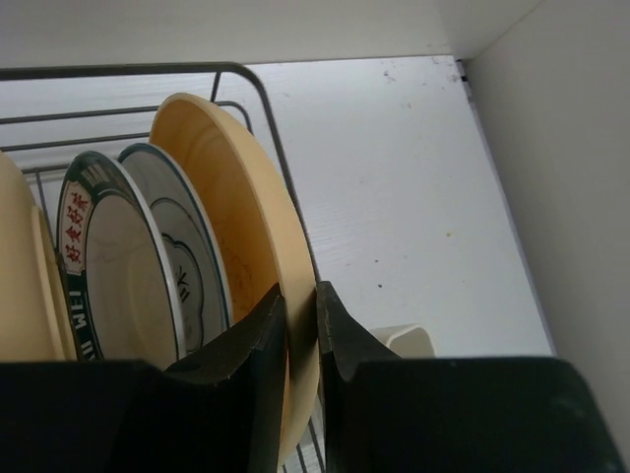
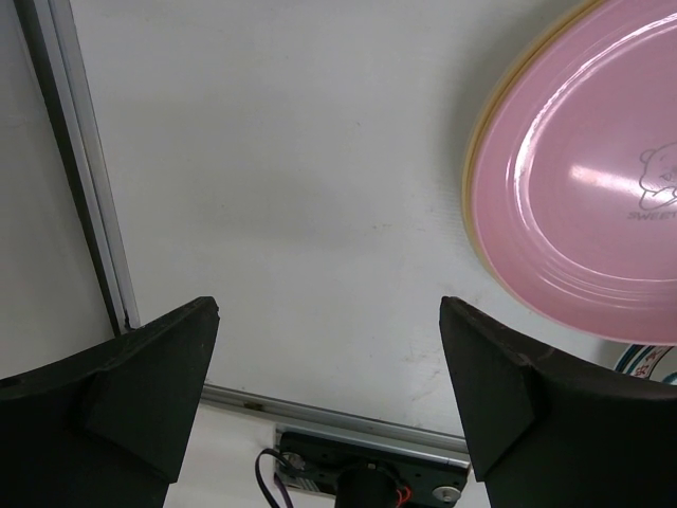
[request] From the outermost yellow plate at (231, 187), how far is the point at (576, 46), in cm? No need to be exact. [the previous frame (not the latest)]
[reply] 43 cm
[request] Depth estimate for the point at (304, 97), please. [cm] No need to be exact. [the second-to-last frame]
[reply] 41 cm
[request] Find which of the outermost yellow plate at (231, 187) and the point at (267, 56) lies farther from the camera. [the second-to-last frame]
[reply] The point at (267, 56)
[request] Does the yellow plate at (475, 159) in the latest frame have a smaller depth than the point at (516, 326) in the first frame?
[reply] Yes
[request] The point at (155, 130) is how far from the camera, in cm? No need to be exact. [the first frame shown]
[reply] 21 cm
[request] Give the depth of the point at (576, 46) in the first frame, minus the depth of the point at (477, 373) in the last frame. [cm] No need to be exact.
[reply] 30 cm
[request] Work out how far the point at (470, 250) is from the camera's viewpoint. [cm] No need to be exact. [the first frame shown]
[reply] 45 cm
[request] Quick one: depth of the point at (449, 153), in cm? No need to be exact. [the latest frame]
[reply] 25 cm
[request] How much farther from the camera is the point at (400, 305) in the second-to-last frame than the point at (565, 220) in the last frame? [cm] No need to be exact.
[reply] 16 cm
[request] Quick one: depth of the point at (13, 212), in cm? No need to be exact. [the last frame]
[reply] 33 cm
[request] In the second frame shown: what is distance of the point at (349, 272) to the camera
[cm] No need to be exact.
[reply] 31 cm
